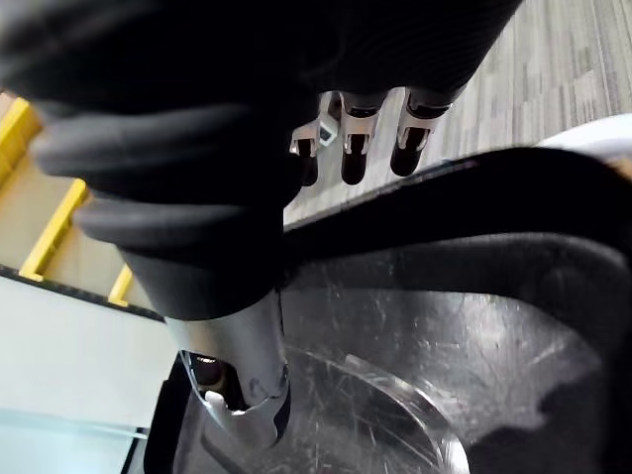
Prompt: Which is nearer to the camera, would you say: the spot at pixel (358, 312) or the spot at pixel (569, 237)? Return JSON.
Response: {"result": "spot at pixel (569, 237)"}

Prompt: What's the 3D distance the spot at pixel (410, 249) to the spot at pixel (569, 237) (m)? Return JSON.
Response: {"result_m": 0.047}

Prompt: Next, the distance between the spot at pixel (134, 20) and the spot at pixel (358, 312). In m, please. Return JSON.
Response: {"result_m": 0.119}

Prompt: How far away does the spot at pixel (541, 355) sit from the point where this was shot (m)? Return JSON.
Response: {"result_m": 0.089}

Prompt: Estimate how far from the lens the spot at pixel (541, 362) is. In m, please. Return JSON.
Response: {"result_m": 0.089}

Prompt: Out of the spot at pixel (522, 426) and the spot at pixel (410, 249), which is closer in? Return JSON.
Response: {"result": "spot at pixel (522, 426)"}

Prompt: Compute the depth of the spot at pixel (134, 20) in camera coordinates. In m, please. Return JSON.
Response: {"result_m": 0.039}

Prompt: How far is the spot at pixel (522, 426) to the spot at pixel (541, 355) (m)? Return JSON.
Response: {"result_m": 0.021}

